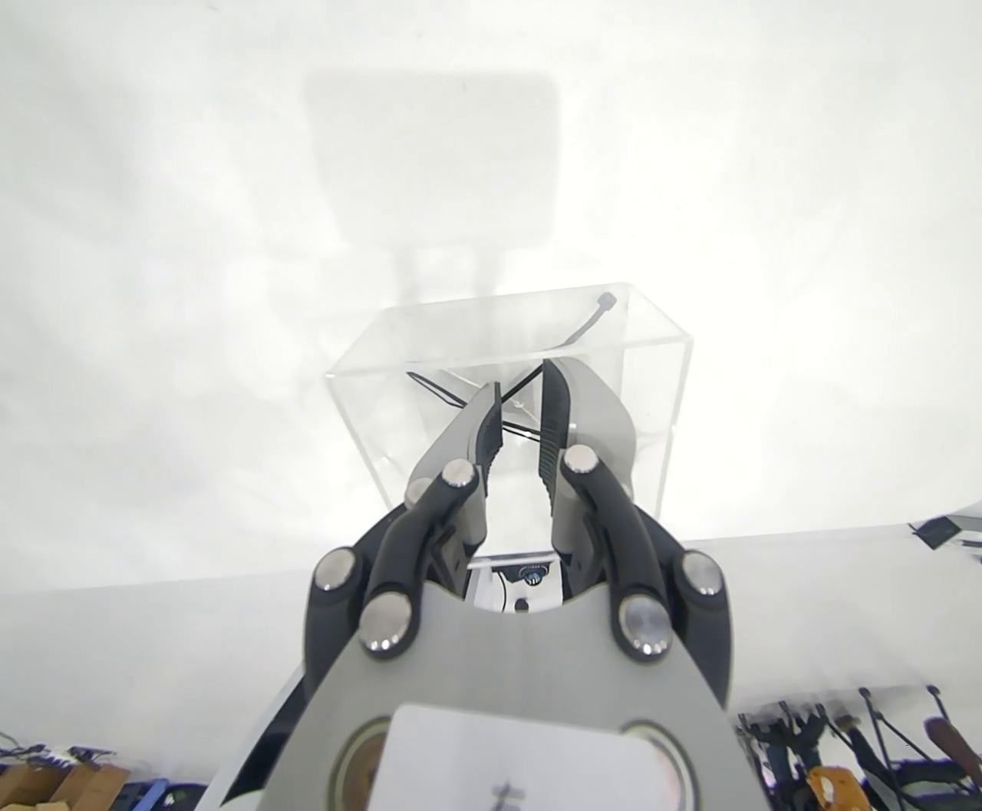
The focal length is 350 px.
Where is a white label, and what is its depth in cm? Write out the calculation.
Position in the image: (441, 759)
Opposite edges: (382, 757), (665, 757)
Span in pixels = 665 - 382 = 283 px
Actual span ≈ 3.7 cm
Depth = focal length * actual span / span in pixels = 350 * 3.7 / 283 = 4.6 cm
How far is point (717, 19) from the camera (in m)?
0.084
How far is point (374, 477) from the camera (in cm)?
16.6
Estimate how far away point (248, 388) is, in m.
0.137
